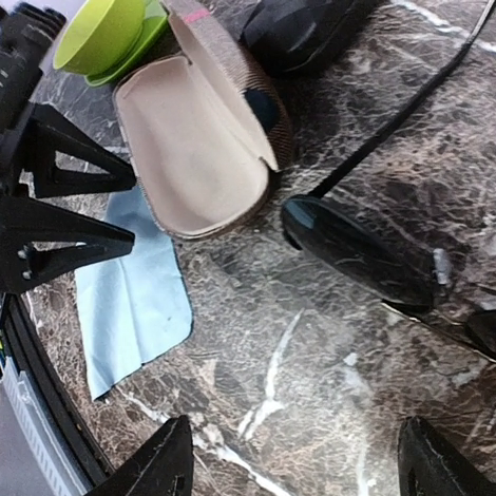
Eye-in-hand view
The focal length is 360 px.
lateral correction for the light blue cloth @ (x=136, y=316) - Left 10.2 centimetres
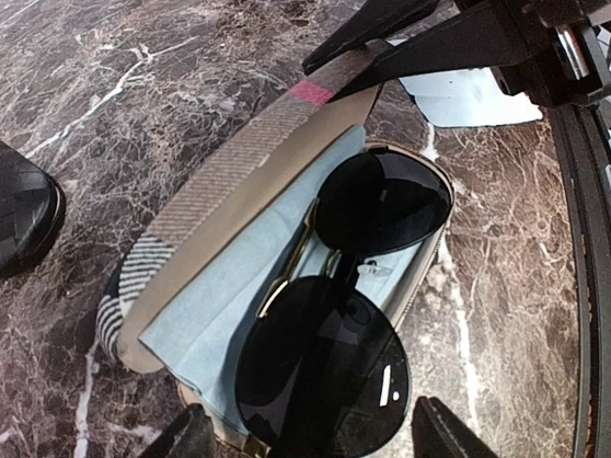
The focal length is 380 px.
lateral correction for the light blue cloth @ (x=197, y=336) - Left 3.8 centimetres
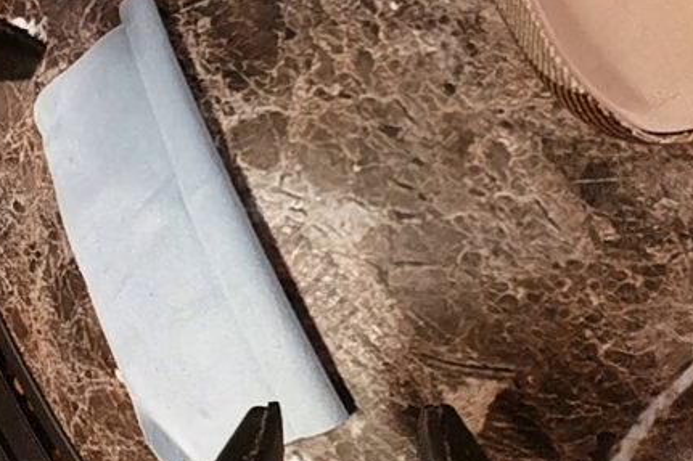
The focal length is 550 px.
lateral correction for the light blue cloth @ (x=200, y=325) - Left 4.1 centimetres
